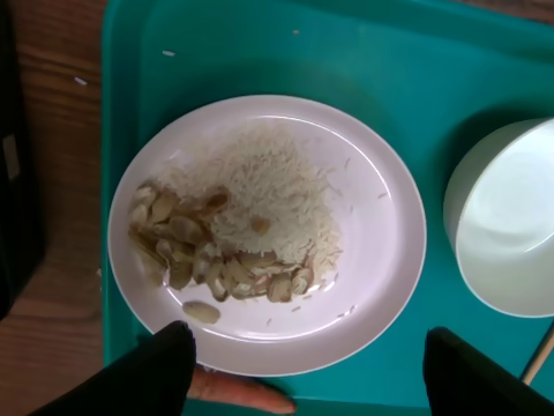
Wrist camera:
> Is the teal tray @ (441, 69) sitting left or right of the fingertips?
Right
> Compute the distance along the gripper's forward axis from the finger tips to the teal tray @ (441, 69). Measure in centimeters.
15.4 centimeters
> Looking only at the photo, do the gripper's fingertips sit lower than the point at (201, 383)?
No
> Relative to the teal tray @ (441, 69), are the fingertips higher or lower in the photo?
Lower
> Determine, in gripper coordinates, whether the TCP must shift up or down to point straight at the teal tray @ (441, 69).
Up
